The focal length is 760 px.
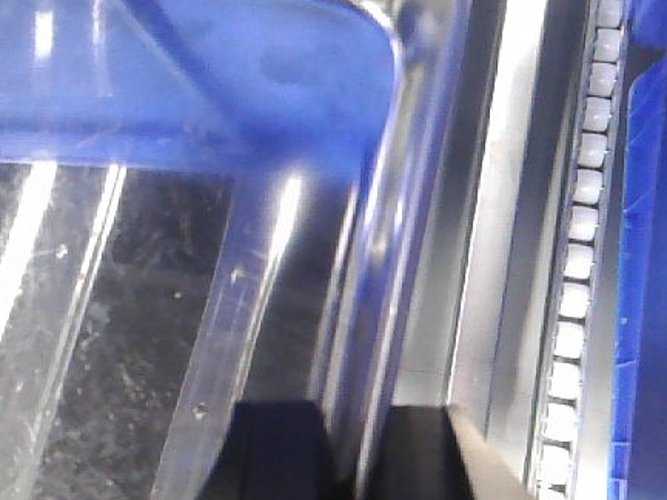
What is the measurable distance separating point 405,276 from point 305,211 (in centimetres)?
12.5

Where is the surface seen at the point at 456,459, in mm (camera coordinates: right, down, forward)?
(16, 27, 100)

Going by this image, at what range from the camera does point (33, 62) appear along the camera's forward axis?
208mm

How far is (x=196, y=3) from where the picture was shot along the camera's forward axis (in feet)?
0.58

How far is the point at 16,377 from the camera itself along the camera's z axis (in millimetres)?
246

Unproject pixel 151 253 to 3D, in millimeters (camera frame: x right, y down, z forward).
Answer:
(-60, 1, 253)

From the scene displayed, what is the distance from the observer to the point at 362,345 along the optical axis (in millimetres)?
119

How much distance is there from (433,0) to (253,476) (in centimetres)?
10.3

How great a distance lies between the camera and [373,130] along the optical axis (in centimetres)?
21.8

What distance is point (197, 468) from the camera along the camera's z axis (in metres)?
0.24

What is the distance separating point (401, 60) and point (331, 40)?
0.02m

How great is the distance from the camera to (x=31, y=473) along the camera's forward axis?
0.778 feet

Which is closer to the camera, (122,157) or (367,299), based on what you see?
(367,299)

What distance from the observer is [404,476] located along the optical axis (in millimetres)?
96

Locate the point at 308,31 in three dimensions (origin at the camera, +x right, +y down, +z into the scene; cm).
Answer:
(-0.6, -5.0, 17.7)

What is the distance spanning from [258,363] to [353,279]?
40 mm

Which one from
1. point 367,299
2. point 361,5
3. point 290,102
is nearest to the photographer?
point 367,299

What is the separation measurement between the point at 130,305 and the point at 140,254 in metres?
0.02

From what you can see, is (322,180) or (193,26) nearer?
(193,26)

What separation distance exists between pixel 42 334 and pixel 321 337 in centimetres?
9.1

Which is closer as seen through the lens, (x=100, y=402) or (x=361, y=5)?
(x=361, y=5)

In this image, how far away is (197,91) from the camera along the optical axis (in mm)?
217

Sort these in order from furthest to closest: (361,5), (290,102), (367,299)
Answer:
(290,102), (361,5), (367,299)
